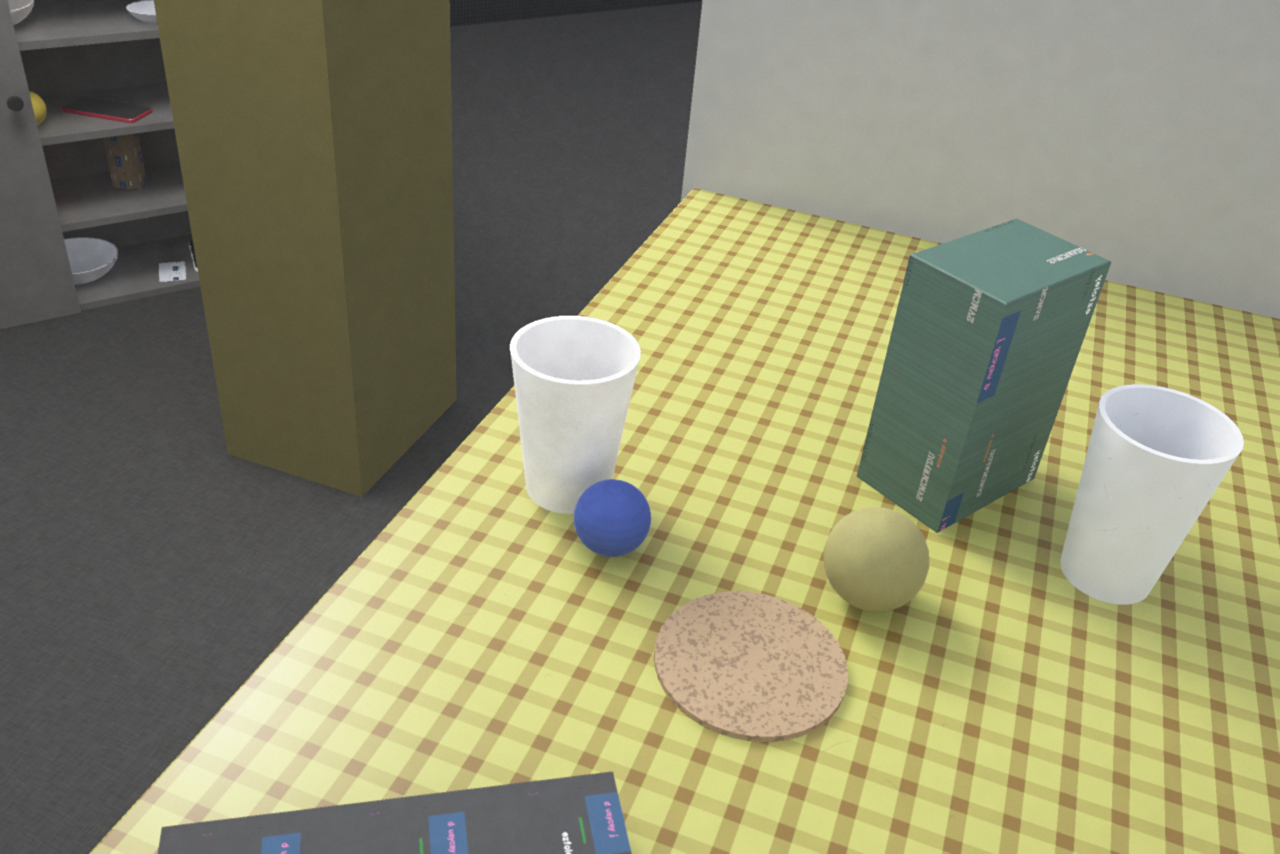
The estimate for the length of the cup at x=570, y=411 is 9.8cm.
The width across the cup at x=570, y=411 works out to 6.1cm.
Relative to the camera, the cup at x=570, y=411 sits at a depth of 59.7cm.
